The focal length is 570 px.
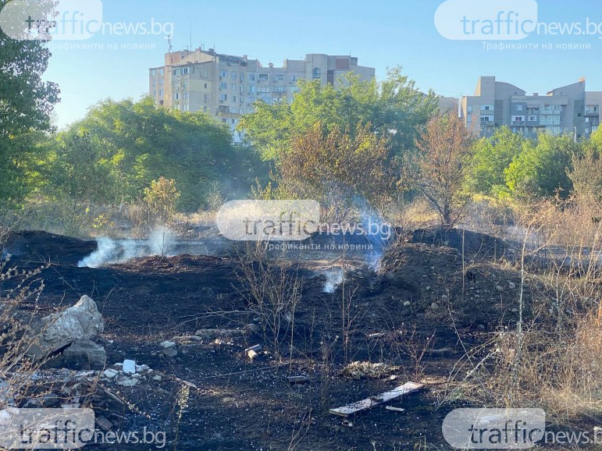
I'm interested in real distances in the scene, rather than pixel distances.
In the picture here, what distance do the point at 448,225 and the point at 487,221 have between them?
3.74 m

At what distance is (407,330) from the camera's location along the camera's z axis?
7.50 m

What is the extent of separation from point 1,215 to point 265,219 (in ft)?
20.8

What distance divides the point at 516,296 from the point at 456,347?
1.98 metres

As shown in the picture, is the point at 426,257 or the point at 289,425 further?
the point at 426,257

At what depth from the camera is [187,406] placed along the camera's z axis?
474 centimetres

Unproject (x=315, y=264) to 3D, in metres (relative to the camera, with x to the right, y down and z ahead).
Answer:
(0.30, 0.83, 11.90)

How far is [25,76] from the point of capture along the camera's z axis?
42.5ft

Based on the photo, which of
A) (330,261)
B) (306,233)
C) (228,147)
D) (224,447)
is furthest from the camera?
(228,147)

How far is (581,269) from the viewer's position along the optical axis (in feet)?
22.9

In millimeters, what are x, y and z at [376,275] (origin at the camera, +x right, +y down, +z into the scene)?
(1333, 872, 9970)

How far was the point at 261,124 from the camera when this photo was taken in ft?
97.6

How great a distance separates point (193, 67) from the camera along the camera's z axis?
243ft

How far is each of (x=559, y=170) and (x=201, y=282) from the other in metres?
18.3

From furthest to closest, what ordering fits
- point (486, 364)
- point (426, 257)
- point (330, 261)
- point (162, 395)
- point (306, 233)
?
point (306, 233), point (330, 261), point (426, 257), point (486, 364), point (162, 395)

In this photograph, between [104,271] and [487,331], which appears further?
[104,271]

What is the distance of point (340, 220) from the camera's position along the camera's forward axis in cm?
1429

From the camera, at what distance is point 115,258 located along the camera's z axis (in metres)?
12.9

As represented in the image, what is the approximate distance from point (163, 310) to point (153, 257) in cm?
378

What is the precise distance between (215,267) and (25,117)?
247 inches

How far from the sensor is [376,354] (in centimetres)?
641

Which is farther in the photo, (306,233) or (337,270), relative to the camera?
(306,233)

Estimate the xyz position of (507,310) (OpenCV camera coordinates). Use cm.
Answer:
(292, 120, 797)
